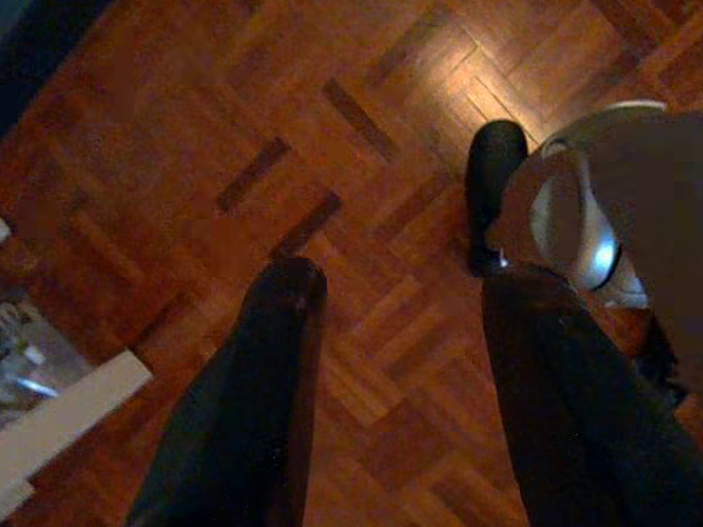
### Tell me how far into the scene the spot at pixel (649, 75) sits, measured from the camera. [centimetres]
about 55.8 centimetres

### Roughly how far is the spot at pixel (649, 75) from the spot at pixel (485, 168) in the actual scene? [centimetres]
about 22.6 centimetres

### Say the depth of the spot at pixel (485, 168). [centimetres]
about 56.6 centimetres

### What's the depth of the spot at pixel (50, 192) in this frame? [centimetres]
about 67.5 centimetres

